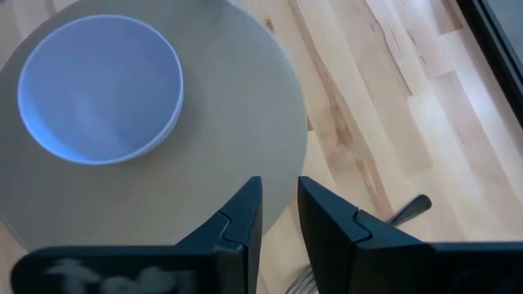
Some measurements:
> how much distance between gripper fingers and the bowl near (100, 82)
(in millimetres) Just the number.
290
